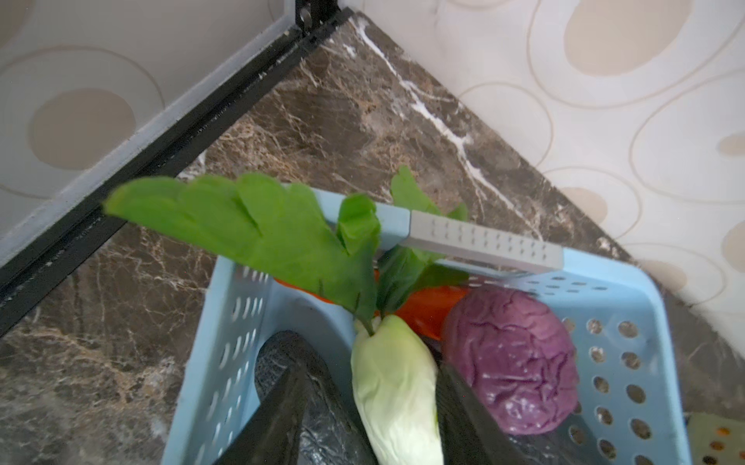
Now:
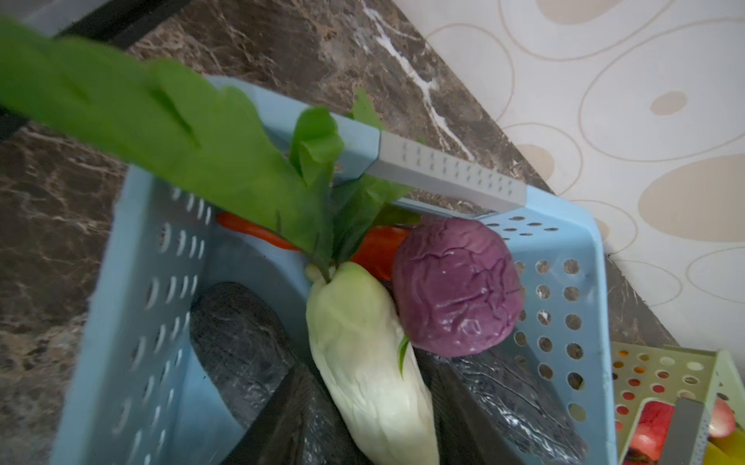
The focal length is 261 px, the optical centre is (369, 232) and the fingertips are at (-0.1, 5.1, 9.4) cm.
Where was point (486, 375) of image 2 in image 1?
[536, 460]
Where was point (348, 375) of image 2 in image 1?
[382, 430]
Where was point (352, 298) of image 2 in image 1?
[391, 354]
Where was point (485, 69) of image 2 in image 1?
[520, 120]
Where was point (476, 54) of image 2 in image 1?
[510, 108]
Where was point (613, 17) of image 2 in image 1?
[655, 65]
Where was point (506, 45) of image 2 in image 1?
[540, 97]
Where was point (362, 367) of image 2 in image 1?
[396, 425]
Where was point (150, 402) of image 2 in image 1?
[216, 445]
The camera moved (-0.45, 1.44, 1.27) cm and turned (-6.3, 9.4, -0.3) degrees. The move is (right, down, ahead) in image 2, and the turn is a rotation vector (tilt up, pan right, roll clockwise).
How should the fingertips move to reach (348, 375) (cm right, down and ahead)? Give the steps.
Same point in image 1: (382, 430)
Lens distortion: small, but non-square pixels can throw off triangulation
Depth by eye ≈ 10.4 cm
Right of the camera ≈ -0.8 cm
Down from the camera ≈ 5.3 cm
Offset = (right, down, depth) - fingertips = (-0.8, 5.3, 10.4) - (-0.1, 5.1, 9.4) = (-0.7, 0.2, 1.0) cm
Between the fingers? maybe
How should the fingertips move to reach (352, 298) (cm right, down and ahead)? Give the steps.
Same point in image 1: (391, 354)
Lens distortion: small, but non-square pixels can throw off triangulation
Depth by eye ≈ 10.6 cm
Right of the camera ≈ -0.7 cm
Down from the camera ≈ 2.5 cm
Offset = (right, down, depth) - fingertips = (-0.7, 2.5, 10.6) - (-0.1, 5.1, 9.4) = (-0.6, -2.6, 1.2) cm
Between the fingers? no
